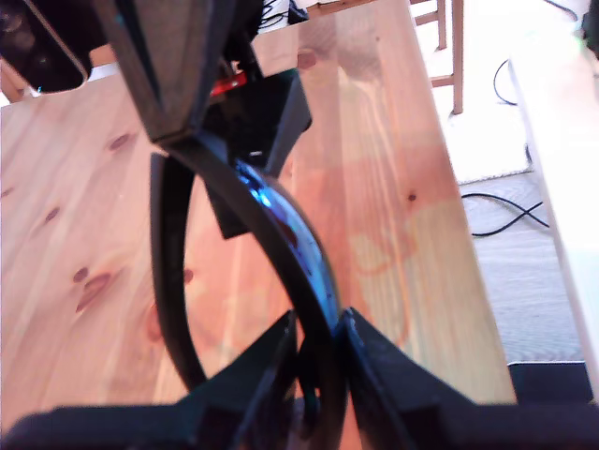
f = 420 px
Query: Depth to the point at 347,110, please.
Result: 16.0 in.
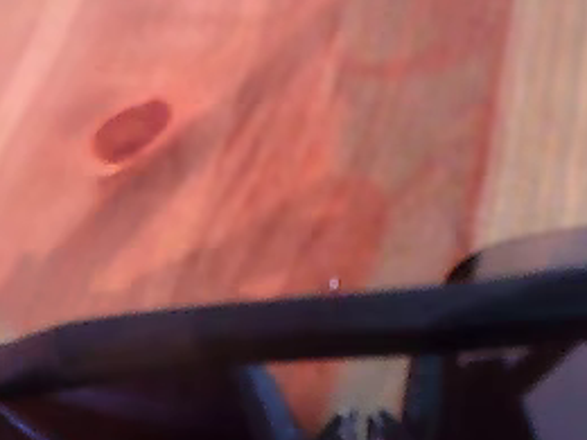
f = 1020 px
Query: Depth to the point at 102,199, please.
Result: 7.0 in.
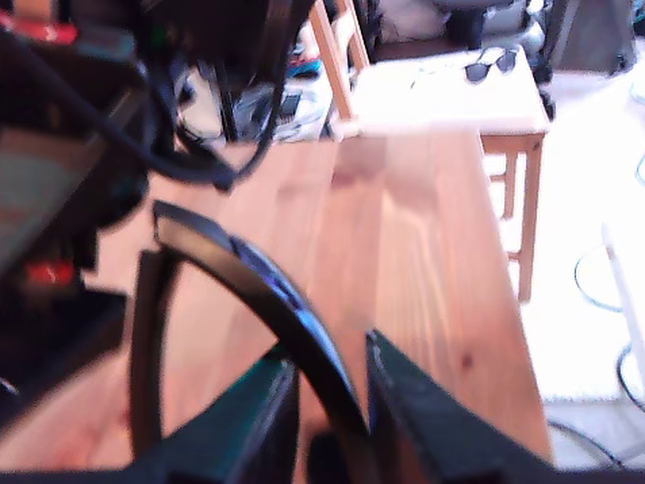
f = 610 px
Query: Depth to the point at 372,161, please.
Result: 21.8 in.
